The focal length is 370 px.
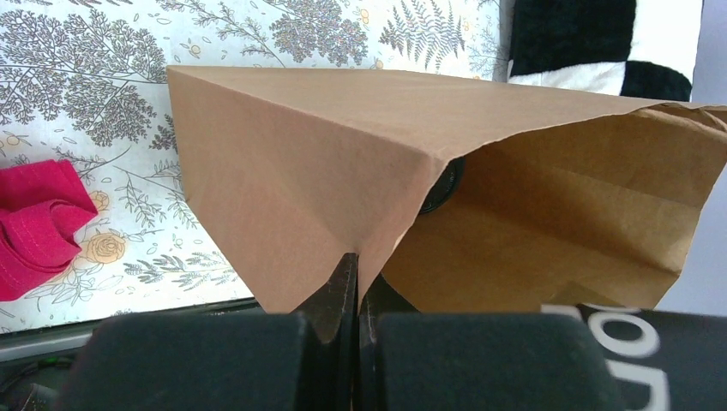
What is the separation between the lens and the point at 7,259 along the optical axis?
250 mm

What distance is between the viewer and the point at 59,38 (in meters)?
0.284

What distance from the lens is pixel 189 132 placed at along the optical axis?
0.896 ft

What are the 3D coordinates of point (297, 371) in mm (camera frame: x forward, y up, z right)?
(37, -17, -7)

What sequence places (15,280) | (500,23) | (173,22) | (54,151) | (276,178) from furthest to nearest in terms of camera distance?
(500,23) → (173,22) → (54,151) → (15,280) → (276,178)

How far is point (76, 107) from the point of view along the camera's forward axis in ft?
0.961

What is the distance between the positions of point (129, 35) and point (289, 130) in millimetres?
261

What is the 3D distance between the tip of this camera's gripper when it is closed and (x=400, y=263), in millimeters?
118

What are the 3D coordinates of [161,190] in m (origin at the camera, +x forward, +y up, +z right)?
(0.332, 0.017, -0.185)

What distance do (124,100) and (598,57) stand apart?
0.560m

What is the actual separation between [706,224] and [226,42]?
0.830m

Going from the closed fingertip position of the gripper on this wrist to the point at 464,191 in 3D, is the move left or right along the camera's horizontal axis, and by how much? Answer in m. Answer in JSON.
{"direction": "right", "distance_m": 0.092}

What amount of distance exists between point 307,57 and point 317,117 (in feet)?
1.002

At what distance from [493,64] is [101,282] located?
1.904 feet

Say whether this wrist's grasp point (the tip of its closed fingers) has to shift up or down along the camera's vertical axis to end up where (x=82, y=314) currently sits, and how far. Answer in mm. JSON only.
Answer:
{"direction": "down", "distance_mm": 70}

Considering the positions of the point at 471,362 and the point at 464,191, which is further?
the point at 464,191

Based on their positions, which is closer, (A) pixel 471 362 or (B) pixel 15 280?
(A) pixel 471 362

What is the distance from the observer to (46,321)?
0.963 feet

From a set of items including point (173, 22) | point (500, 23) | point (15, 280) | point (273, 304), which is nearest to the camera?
point (273, 304)

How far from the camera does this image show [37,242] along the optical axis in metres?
0.250

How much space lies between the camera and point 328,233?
140 millimetres

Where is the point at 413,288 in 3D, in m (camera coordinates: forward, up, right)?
(0.237, -0.051, 0.031)

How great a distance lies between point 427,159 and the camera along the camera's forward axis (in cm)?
9.1

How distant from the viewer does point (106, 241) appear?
31.2 cm

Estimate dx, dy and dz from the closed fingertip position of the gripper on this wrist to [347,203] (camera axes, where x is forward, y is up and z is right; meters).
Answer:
(-0.024, 0.021, -0.004)

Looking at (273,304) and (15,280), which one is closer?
(273,304)

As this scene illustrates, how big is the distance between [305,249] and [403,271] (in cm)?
11.3
